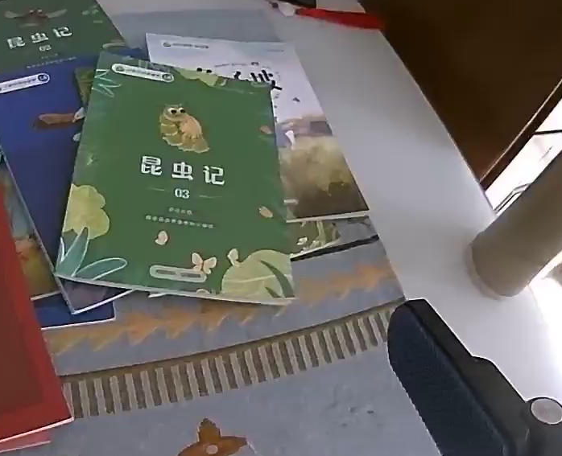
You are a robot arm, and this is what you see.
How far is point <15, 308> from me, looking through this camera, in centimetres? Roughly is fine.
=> About 30 centimetres.
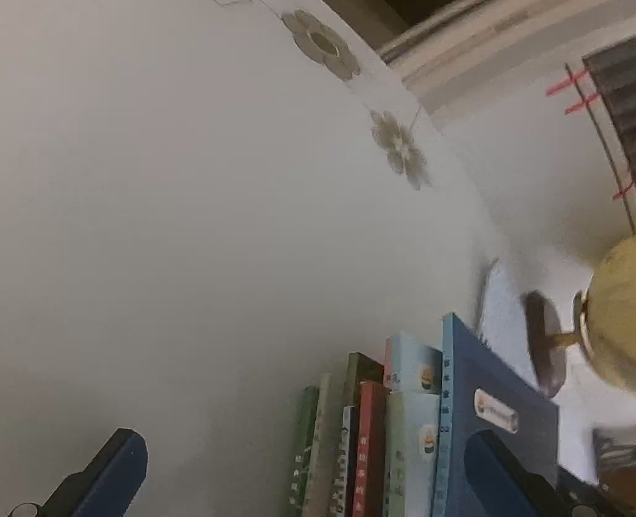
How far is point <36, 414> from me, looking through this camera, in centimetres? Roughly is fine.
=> About 9 centimetres.
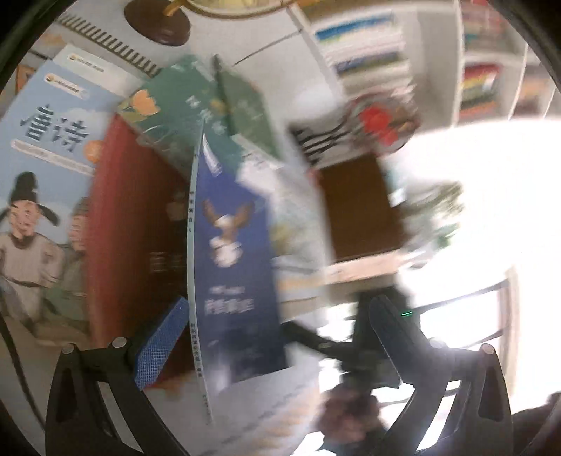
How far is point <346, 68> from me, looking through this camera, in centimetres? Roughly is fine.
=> About 44 centimetres.
